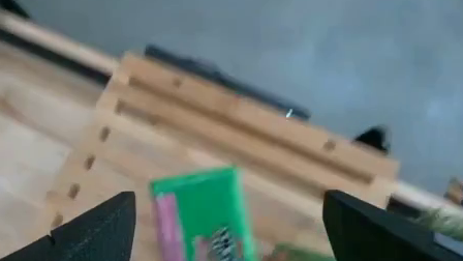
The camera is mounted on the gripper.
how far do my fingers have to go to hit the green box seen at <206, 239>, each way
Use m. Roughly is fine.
Left by 0.01 metres, down by 0.03 metres, forward by 0.02 metres

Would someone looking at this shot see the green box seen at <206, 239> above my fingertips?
No

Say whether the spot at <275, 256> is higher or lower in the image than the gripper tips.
Lower

